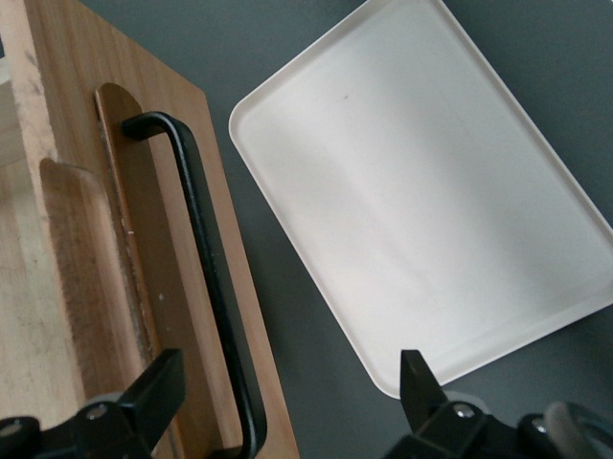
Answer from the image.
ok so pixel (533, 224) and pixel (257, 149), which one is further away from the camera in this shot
That would be pixel (257, 149).
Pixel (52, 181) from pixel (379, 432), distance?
Approximately 39.4 cm.
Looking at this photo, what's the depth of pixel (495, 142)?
It's about 36.5 cm away.
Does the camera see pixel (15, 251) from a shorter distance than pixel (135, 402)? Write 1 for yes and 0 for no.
0
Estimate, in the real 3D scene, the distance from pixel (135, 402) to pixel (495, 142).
I'd say 37.6 cm.
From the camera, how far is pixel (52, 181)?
It's about 13.8 cm away.
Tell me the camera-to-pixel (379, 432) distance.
I'd estimate 39.9 cm.
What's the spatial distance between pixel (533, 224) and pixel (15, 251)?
Around 44.4 cm.
